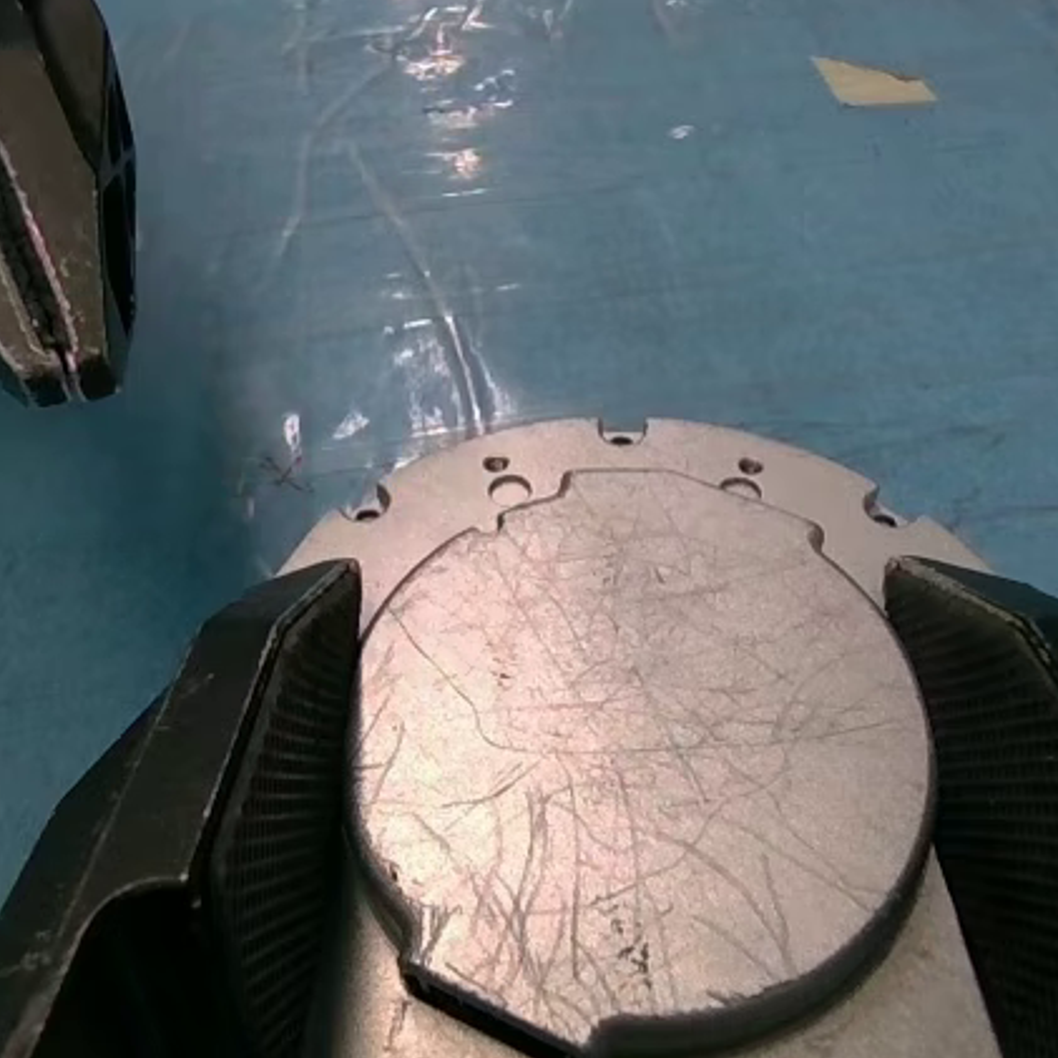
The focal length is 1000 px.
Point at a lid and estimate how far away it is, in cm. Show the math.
Pixel: (637, 737)
Endpoints: (373, 853), (895, 644)
Apparent size = √((895 − 373)² + (853 − 644)²) = 562 px
Physical size ≈ 5.1 cm
Depth = focal length × physical size / apparent size = 1000 × 5.1 / 562 = 9.1 cm
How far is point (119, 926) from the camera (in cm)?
5.9
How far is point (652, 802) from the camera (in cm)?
8.2
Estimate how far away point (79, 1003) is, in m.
0.06
